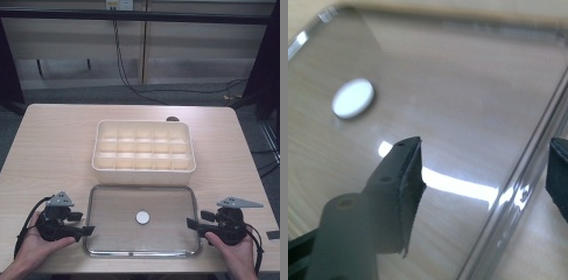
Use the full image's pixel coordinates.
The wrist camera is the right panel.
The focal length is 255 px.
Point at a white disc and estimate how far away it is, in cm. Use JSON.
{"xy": [353, 98], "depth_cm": 20.0}
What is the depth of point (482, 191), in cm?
13.2
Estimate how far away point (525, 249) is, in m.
0.112
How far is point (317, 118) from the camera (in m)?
0.209
